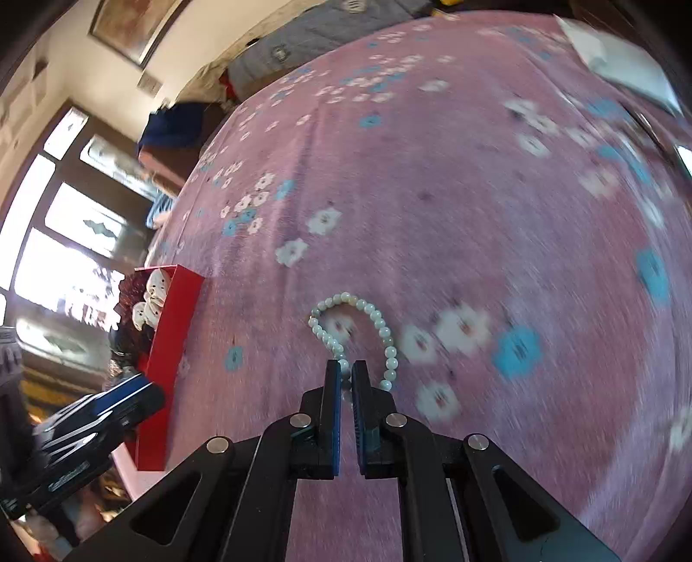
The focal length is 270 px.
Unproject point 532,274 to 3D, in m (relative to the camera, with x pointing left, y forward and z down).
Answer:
(-0.092, 0.104, -0.012)

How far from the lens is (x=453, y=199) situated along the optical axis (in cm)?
13.9

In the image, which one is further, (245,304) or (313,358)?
(245,304)

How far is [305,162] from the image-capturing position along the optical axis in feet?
0.767

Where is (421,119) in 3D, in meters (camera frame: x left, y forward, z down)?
(-0.065, 0.175, -0.147)

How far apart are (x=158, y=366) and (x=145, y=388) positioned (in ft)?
0.335

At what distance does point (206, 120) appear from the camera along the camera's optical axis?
1401 millimetres

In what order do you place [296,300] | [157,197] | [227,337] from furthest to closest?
[157,197] → [227,337] → [296,300]

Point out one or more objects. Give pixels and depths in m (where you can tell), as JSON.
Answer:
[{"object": "red box", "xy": [172, 328], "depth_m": 0.231}, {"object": "white pearl bead string", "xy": [363, 320]}]

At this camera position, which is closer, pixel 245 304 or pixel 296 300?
pixel 296 300

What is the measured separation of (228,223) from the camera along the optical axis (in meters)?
0.271

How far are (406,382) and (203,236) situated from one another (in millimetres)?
301

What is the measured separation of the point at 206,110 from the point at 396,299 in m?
2.076

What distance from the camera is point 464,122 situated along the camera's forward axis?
0.152 meters

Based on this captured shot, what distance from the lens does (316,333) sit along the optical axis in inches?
6.23

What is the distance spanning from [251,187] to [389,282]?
221mm

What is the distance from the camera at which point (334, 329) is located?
0.154 meters

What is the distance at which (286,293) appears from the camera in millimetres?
184
